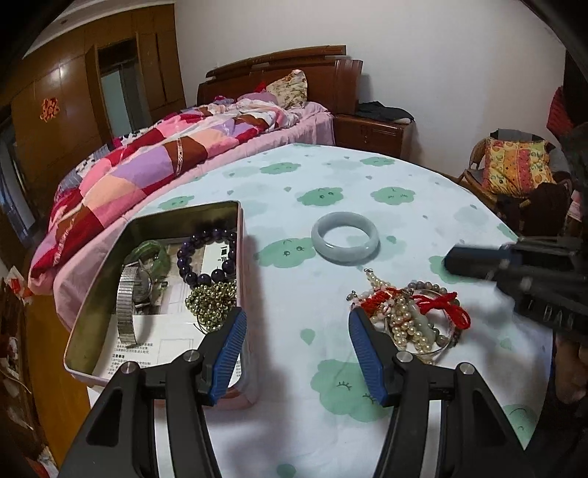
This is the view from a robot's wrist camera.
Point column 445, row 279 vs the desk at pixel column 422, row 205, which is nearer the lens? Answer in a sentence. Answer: Point column 445, row 279 is closest.
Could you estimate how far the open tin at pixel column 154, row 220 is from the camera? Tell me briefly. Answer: 9.1 in, roughly.
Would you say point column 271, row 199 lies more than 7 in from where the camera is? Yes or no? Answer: Yes.
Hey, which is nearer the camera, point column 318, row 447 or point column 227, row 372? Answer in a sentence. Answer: Point column 227, row 372 is in front.
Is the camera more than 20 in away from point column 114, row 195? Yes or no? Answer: Yes.
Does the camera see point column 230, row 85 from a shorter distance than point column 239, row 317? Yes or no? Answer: No.
